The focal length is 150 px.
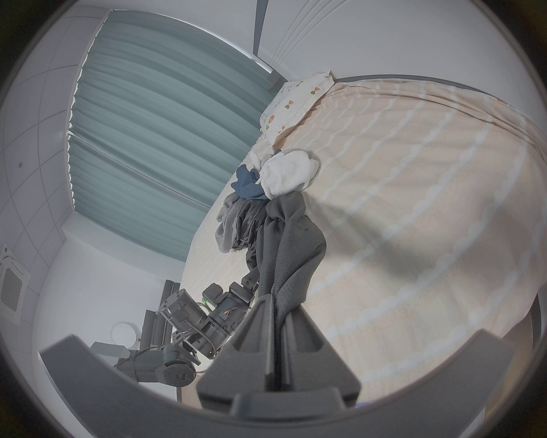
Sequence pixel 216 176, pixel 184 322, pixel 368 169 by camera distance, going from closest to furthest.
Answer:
pixel 184 322 < pixel 368 169 < pixel 216 176

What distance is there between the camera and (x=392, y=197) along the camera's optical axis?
0.186 metres

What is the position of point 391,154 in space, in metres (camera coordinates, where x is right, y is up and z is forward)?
(0.213, 0.117, 0.208)

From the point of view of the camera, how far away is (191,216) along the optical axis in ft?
6.504

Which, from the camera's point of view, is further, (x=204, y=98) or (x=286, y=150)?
(x=204, y=98)

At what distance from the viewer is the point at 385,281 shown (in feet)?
0.501

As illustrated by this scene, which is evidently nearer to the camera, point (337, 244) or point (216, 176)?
point (337, 244)

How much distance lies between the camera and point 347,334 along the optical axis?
15.6cm

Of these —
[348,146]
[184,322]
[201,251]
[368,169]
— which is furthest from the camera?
[201,251]

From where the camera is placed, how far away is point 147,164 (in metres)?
1.363

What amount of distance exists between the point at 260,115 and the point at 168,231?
2182mm

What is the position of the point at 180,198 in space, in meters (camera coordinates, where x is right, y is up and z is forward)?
(-1.228, 0.280, 1.757)

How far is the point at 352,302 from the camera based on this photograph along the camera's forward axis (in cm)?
17.4

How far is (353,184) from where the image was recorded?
0.256 m

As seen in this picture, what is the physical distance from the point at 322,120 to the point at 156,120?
165.0 centimetres

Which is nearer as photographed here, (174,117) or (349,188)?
(349,188)

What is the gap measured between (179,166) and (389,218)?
6.282ft

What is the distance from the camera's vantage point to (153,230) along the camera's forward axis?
2.042 meters

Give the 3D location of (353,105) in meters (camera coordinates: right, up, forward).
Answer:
(0.239, 0.338, 0.340)

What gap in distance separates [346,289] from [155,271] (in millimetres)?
3136

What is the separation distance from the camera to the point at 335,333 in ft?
0.555

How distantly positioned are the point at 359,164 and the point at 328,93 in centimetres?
46.0

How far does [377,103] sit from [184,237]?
273.1cm
